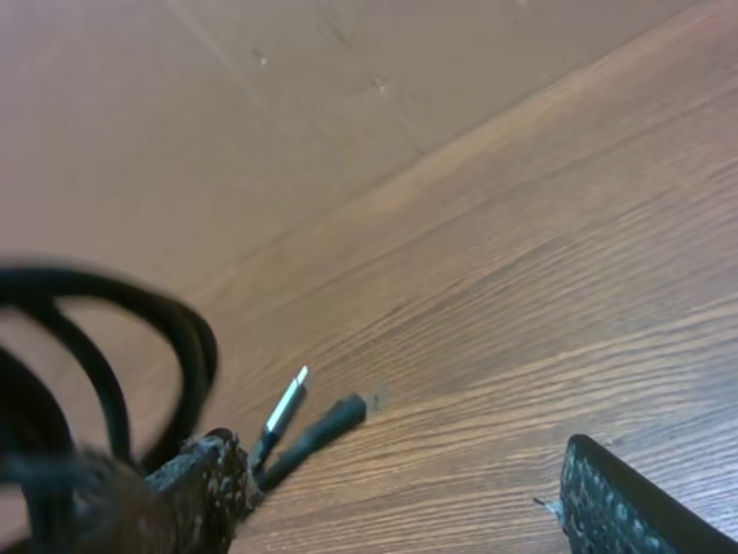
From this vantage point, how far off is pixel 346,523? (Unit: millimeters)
405 millimeters
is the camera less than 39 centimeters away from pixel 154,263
no
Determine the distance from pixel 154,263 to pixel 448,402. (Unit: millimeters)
639 millimeters
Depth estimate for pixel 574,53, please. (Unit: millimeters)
571 millimeters
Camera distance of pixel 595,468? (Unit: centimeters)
7.6 centimeters
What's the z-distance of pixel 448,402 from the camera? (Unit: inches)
16.3 inches
